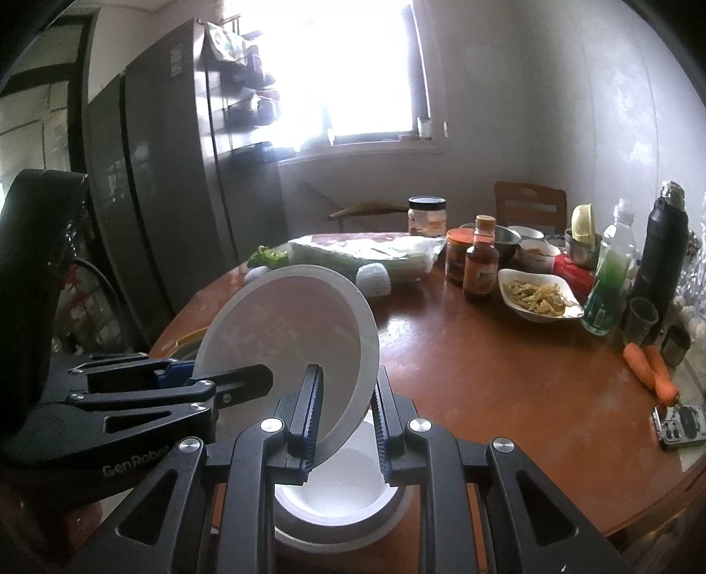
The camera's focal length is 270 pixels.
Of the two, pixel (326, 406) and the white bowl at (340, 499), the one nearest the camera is pixel (326, 406).
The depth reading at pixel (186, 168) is 81.1 centimetres.
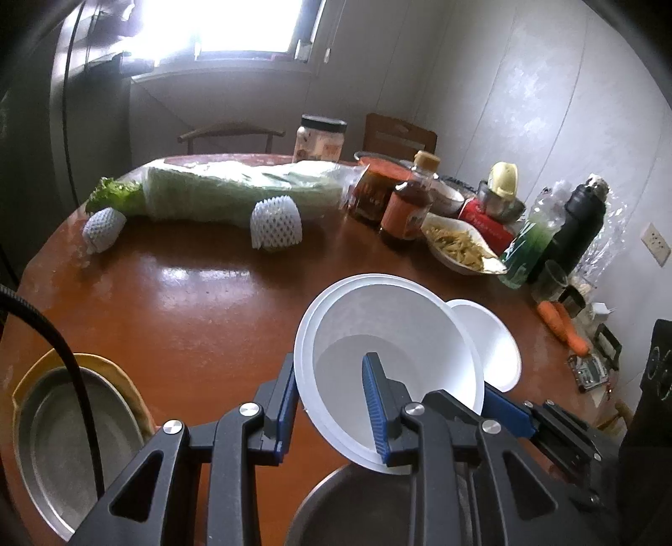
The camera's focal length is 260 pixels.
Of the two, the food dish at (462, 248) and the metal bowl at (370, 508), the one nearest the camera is the metal bowl.
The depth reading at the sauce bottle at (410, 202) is 33.7 centimetres.
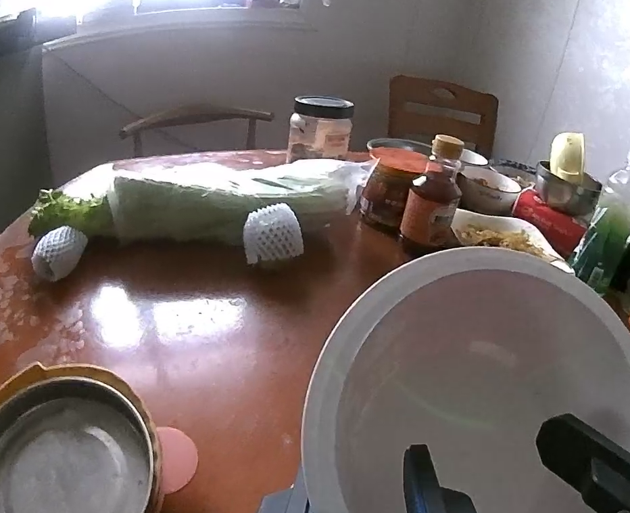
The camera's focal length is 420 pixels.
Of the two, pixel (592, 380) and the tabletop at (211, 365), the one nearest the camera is pixel (592, 380).
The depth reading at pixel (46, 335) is 34.0 centimetres.
